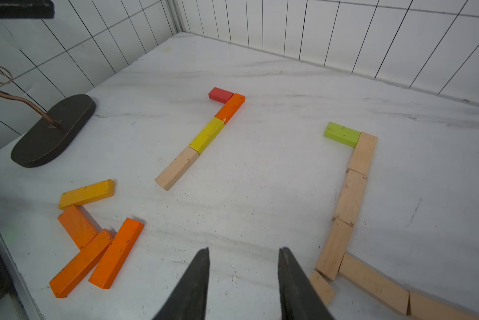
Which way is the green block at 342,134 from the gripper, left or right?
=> Right!
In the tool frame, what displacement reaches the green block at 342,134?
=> Using the gripper's own axes, the move from the fingertips to the green block at 342,134 is 7.5 inches right, 2.1 inches down and 11.1 inches forward.
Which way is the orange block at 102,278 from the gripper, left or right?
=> Left!
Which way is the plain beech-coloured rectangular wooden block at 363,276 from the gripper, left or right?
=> Right!
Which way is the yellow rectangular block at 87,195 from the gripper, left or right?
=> Left!
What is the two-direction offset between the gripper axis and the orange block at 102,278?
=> Move the gripper 7.8 inches left and 7.2 inches down.
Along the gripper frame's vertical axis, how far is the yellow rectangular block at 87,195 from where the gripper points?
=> Move the gripper 5.5 inches down.
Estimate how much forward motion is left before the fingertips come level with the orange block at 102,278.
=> Around 4.0 inches forward.
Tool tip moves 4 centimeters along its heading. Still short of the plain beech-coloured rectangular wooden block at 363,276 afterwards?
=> Yes.
